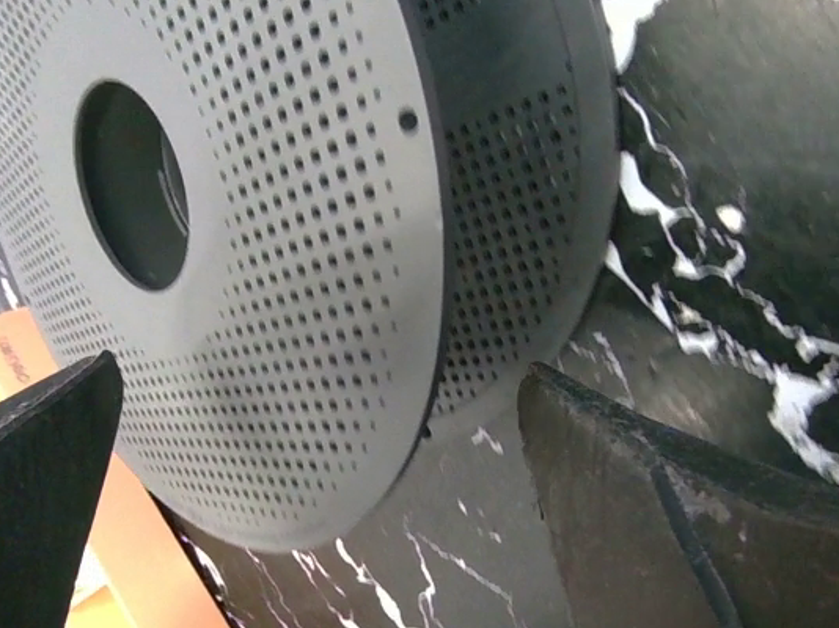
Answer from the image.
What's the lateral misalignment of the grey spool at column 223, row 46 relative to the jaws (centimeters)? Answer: Left: 1.6 cm.
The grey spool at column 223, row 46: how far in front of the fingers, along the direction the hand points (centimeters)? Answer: 3.4 cm.
